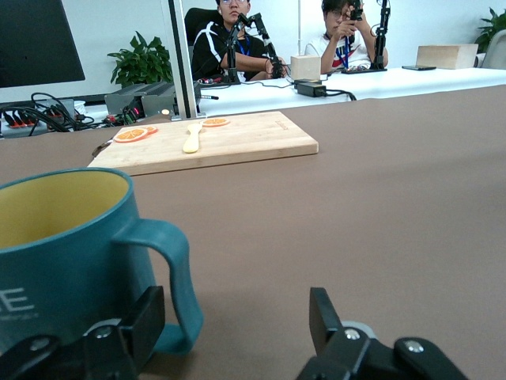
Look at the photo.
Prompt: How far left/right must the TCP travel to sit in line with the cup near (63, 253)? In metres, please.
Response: 0.06 metres to the left

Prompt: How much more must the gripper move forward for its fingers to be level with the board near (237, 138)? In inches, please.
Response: 13 inches

